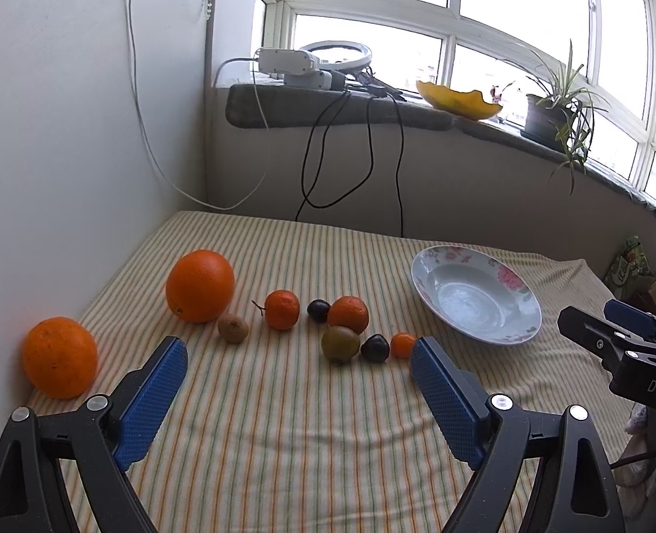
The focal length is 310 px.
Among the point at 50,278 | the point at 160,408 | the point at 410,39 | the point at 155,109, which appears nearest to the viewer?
the point at 160,408

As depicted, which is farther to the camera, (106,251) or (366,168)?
(366,168)

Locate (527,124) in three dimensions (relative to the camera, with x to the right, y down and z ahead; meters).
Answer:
(0.504, -0.339, 0.573)

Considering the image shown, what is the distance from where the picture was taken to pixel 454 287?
1.186ft

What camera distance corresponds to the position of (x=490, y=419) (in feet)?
0.219

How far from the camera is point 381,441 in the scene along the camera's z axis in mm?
196

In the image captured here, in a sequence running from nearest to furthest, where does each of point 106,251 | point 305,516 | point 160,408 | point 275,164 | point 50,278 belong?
point 160,408 → point 305,516 → point 50,278 → point 106,251 → point 275,164

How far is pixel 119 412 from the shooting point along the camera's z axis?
0.196 ft

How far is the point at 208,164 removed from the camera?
545 mm

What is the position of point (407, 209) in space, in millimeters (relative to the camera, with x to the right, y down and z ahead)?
(159, -113, 588)

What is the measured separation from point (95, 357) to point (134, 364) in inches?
1.44

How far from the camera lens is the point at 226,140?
0.515 metres

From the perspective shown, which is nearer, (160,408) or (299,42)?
(160,408)

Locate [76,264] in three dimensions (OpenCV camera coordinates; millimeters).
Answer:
(-253, 1, 230)

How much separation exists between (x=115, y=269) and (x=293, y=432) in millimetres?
282

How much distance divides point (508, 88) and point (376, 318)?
1355 millimetres

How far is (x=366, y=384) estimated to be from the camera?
0.241 m

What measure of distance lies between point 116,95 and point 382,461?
43.1 cm

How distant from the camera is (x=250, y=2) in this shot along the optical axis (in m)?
0.524

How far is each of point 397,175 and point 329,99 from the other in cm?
18.5

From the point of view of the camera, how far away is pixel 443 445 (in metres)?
0.196

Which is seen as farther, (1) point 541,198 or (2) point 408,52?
(2) point 408,52

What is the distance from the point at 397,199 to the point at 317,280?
0.307m
